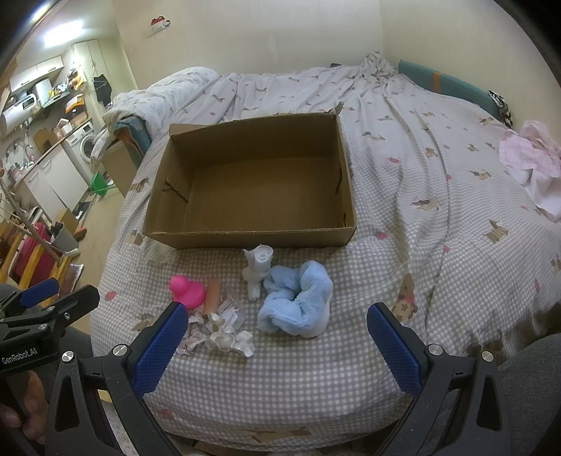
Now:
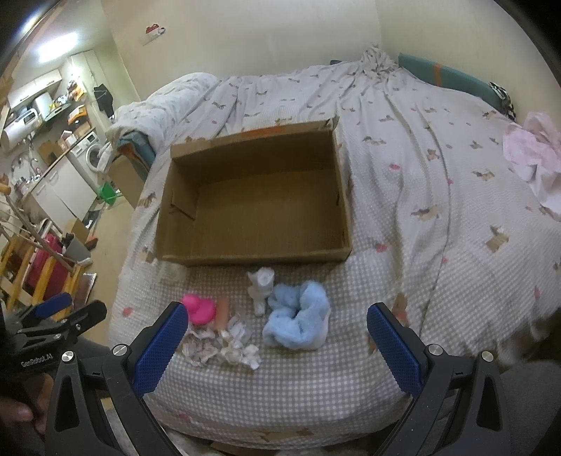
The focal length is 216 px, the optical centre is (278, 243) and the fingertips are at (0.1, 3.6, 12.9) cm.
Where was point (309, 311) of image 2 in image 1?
[311, 292]
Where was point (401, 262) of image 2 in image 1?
[405, 246]
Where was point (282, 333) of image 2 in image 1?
[281, 315]
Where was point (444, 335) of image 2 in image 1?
[450, 322]
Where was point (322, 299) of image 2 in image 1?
[324, 280]
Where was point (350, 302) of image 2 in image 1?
[352, 287]
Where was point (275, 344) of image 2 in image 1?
[271, 329]
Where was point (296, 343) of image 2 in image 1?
[296, 327]
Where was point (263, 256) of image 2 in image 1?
[261, 232]
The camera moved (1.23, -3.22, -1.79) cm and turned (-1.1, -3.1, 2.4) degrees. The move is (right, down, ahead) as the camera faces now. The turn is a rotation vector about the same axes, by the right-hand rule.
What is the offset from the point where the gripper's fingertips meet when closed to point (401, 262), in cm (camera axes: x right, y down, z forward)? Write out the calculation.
Match in image 1: (405, 246)
Lens distortion: too large to triangulate
Estimated depth ≈ 24.2 cm
Right of the camera ≈ 15.5 cm
Down from the camera ≈ 2.4 cm
From the fingertips = (right, down, depth) - fingertips = (15.5, 2.4, 24.2) - (0.1, 3.6, 12.9) = (15.4, -1.2, 11.3) cm
Is that point where the fingertips would close? no
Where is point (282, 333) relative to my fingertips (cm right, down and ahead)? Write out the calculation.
Match in image 1: (281, 315)
Lens distortion: too large to triangulate
Estimated depth ≈ 22.5 cm
Right of the camera ≈ 0.4 cm
Down from the camera ≈ 9.9 cm
From the fingertips = (right, down, depth) - fingertips = (0.4, 9.9, 22.5) - (0.1, 3.6, 12.9) = (0.3, 6.3, 9.6) cm
Is that point where the fingertips would close? no
